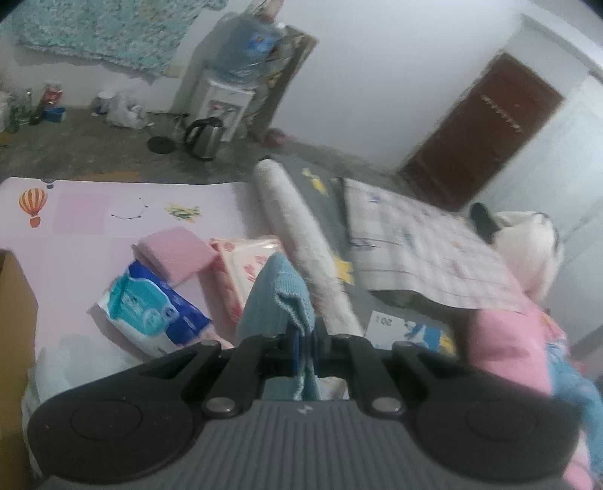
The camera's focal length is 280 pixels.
The z-distance from the camera to pixel 90,186 is 0.386 m.
The scene depth at the pink mat at 94,226 is 0.352 m.
In the depth comparison of pixel 248,346 and pixel 157,272, the closer one is pixel 248,346.
The photo places pixel 173,49 at a depth of 1.075 m.
Pixel 470,267 lies at roughly 0.748 m from the camera.
In camera coordinates, pixel 353,193 has a depth of 0.632 m.
